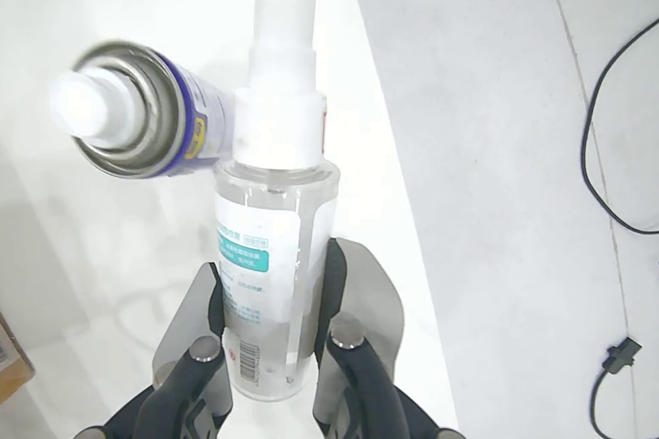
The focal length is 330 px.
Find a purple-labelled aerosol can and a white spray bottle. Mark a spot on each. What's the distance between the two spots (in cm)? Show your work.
Purple-labelled aerosol can: at (141, 116), depth ≈ 10.2 cm
White spray bottle: at (278, 183), depth ≈ 8.5 cm
Gap in the image plane ≈ 5.0 cm
Depth gap = 10.2 - 8.5 = 1.7 cm
Distance = √(gap in the image plane² + depth gap²) = √(5.0² + 1.7²) = 5.3 cm
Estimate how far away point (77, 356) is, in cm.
26.7
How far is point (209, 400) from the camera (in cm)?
8.1
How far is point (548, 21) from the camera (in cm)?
56.1
